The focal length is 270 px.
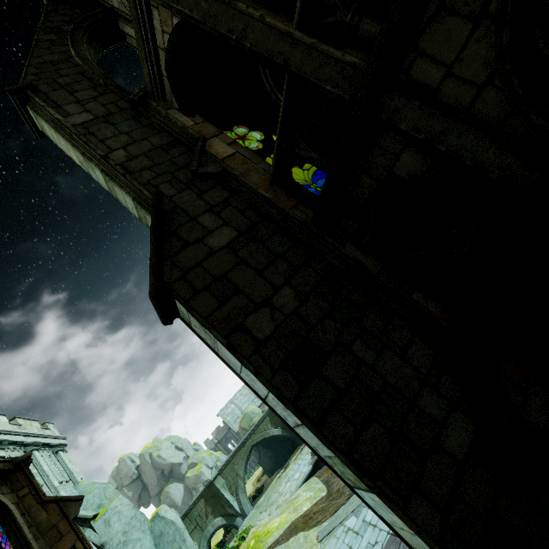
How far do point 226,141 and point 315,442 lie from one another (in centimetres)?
619

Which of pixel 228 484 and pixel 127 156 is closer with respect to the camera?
pixel 127 156

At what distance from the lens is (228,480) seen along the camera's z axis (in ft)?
88.8

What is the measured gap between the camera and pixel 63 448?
19.9 meters

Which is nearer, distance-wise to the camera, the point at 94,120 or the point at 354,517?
the point at 94,120

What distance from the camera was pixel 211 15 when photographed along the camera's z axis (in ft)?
13.8

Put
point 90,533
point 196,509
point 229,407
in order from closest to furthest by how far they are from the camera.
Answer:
1. point 90,533
2. point 196,509
3. point 229,407

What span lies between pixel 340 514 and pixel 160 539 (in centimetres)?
1237

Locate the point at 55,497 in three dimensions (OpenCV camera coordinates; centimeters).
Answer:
(-573, 584, 718)

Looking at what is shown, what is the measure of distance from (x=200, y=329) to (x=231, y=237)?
1.72 m

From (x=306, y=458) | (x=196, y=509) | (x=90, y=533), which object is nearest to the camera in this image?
(x=90, y=533)

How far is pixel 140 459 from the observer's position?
5447 centimetres

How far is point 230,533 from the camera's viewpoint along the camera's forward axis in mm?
27281

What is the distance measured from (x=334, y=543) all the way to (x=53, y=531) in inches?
381

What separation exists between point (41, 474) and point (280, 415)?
20.5 meters

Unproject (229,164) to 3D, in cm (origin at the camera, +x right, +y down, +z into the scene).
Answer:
(-96, -236, 588)

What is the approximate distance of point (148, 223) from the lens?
5594mm

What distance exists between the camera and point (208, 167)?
567cm

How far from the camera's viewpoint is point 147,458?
53625 millimetres

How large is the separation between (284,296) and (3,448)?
1975cm

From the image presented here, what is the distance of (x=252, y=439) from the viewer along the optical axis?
29.1 m

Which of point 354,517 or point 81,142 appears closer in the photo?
point 81,142

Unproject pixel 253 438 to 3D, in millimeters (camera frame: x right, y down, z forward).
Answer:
(-2233, 17458, 29172)
